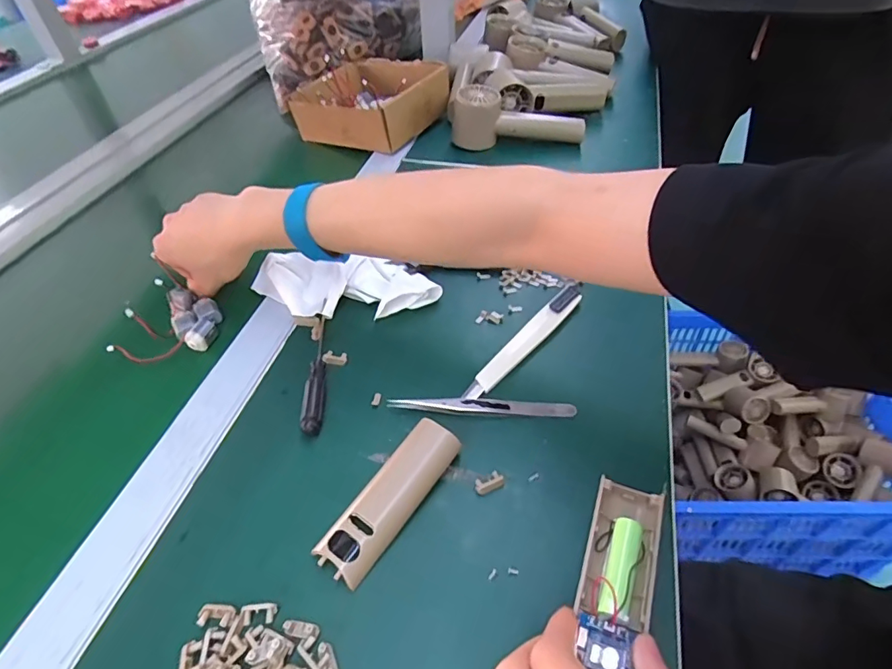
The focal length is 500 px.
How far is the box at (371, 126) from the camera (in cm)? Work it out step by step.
Edges: (288, 100), (445, 109)
Actual span across the line of sight ≈ 20.9 cm
Apparent span = √((445 − 288)² + (109 − 100)²) = 157 px
Distance = focal length × actual span ÷ apparent span = 500 × 20.9 ÷ 157 = 66.6 cm
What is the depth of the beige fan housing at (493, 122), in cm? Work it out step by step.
Edges: (451, 121), (584, 121)
Actual span across the line of sight ≈ 16.1 cm
Apparent span = 584 − 451 = 133 px
Distance = focal length × actual span ÷ apparent span = 500 × 16.1 ÷ 133 = 60.5 cm
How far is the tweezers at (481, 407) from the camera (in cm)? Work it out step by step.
Edges: (385, 403), (576, 410)
Actual span across the line of sight ≈ 13.6 cm
Apparent span = √((576 − 385)² + (410 − 403)²) = 191 px
Distance = focal length × actual span ÷ apparent span = 500 × 13.6 ÷ 191 = 35.6 cm
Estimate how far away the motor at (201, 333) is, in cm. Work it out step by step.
Edges: (212, 321), (190, 349)
Actual span across the line of sight ≈ 3.0 cm
Apparent span = √((212 − 190)² + (349 − 321)²) = 36 px
Distance = focal length × actual span ÷ apparent span = 500 × 3.0 ÷ 36 = 41.7 cm
